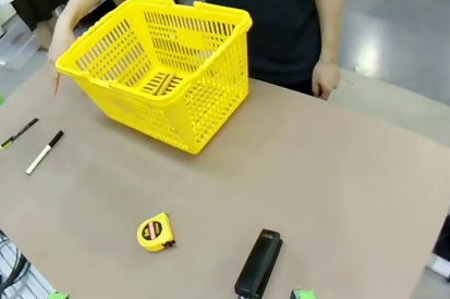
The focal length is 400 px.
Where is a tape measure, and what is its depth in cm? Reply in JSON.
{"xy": [155, 235], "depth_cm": 65.9}
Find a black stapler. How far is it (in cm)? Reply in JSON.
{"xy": [252, 282], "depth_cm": 54.0}
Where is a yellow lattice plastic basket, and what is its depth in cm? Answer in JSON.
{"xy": [161, 64], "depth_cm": 94.4}
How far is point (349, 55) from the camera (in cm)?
210.0
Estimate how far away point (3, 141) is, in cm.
102.6
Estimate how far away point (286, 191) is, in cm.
65.2
